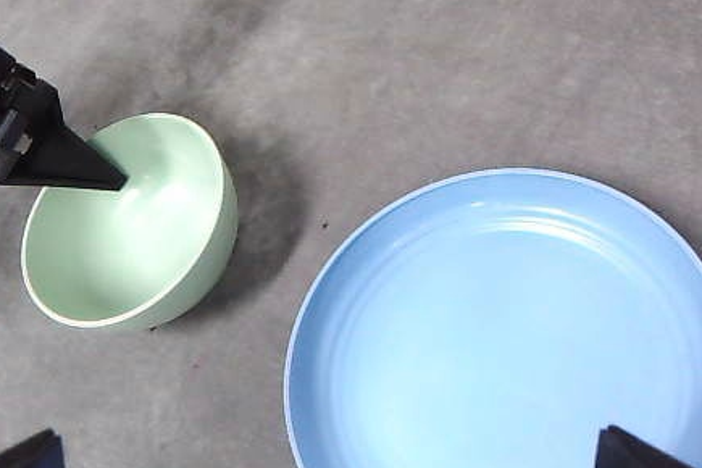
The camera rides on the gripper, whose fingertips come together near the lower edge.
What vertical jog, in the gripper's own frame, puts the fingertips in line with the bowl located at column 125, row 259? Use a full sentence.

The up/down move of the end effector in its own frame that lines it up with the bowl located at column 125, row 259 is 8.3 cm down.

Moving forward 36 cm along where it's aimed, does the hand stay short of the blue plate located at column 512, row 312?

No

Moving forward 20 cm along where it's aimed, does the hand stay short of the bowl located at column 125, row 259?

Yes

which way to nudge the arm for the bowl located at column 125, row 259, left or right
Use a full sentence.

To reach the bowl located at column 125, row 259, the hand has to go left.

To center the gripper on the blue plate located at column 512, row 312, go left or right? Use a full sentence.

To center on the blue plate located at column 512, row 312, the arm must translate right.

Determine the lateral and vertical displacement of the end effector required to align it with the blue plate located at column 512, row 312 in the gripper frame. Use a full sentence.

Aligning the claw with the blue plate located at column 512, row 312 in the end effector's frame takes 8.8 cm right and 7.1 cm down.

